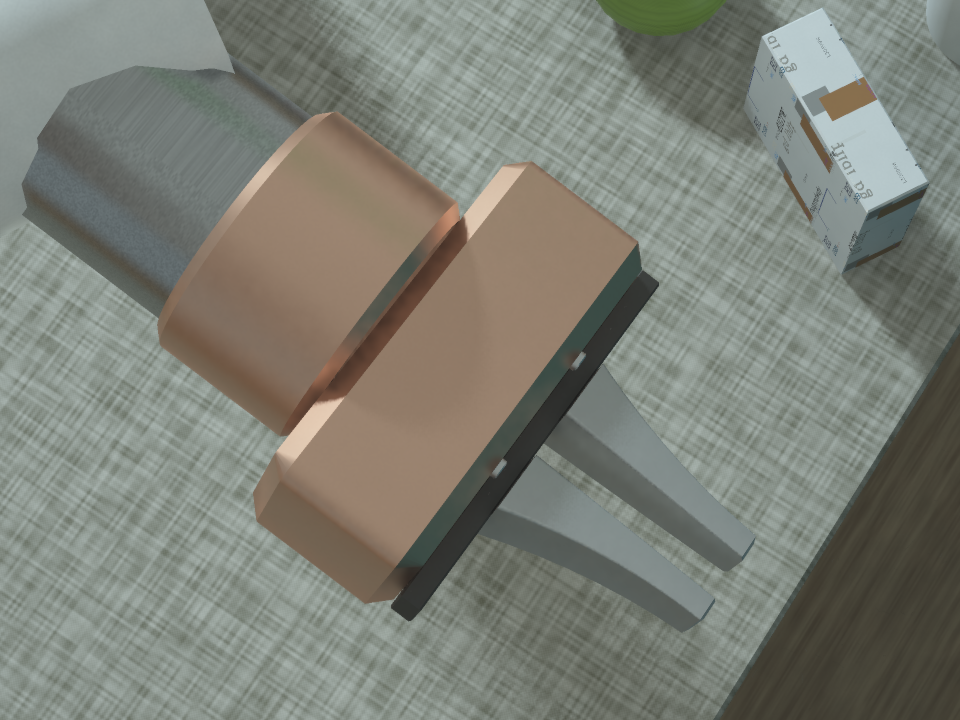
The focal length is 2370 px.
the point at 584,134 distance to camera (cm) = 99
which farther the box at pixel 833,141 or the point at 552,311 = box at pixel 833,141
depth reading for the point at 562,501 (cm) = 55
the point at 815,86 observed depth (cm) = 92
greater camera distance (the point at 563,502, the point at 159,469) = point at 159,469
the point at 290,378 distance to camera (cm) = 54
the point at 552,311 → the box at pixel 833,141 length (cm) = 38
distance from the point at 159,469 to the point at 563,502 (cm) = 42
